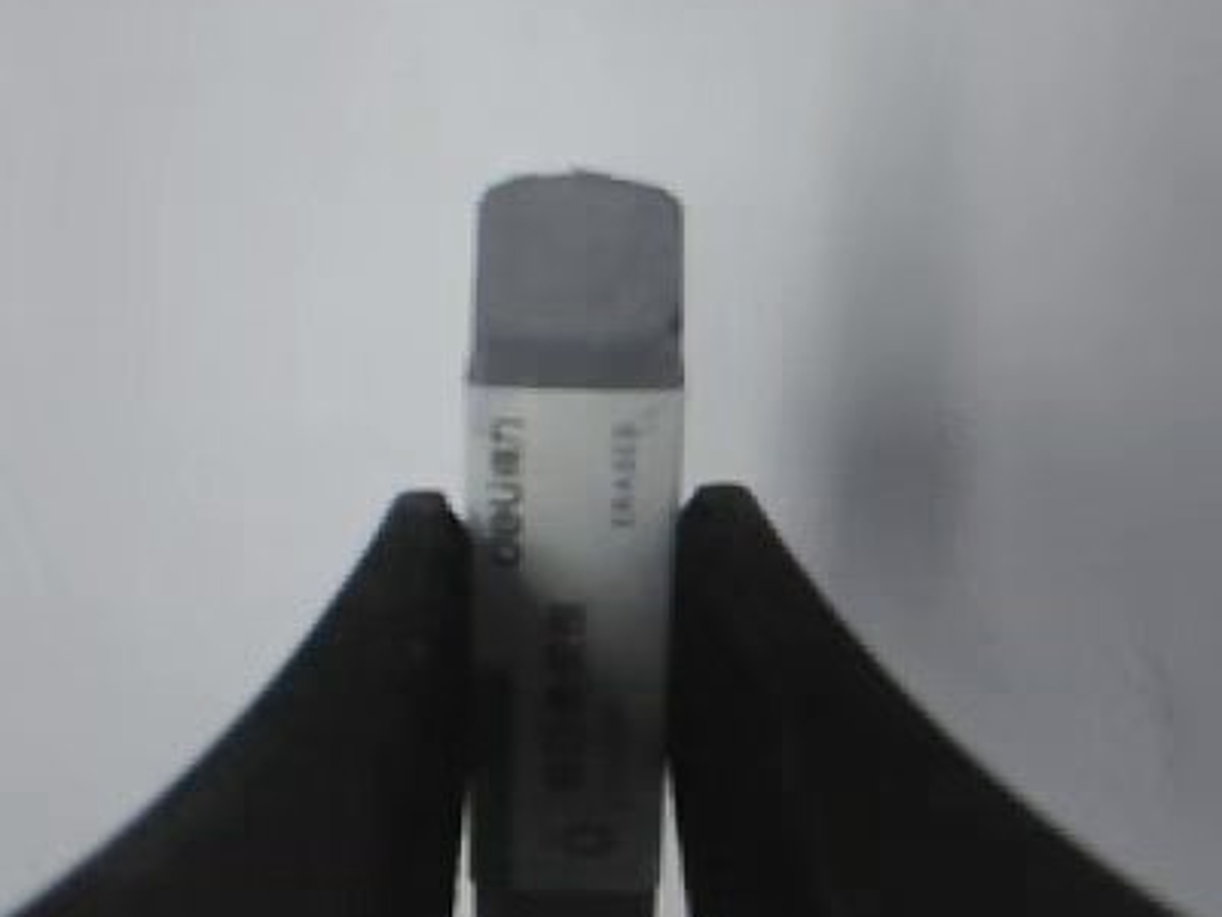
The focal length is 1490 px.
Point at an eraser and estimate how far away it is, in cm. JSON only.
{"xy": [575, 307], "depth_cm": 10.8}
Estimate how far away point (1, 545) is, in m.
0.231
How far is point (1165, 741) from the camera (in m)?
0.207
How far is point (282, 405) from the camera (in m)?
0.225
